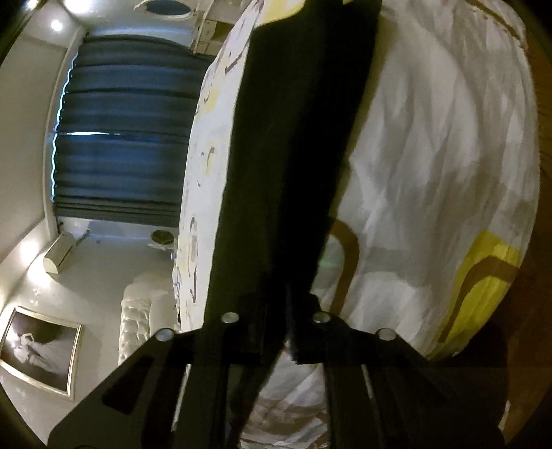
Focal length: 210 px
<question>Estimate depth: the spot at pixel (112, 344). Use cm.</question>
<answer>122.7cm</answer>
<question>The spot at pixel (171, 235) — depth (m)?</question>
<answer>2.874m</answer>
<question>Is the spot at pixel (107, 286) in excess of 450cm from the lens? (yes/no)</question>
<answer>no</answer>
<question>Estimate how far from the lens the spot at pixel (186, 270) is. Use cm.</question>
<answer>81.1cm</answer>
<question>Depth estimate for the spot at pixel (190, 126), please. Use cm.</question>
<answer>270.8cm</answer>
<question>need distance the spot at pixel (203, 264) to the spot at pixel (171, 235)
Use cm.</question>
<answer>283.6cm</answer>
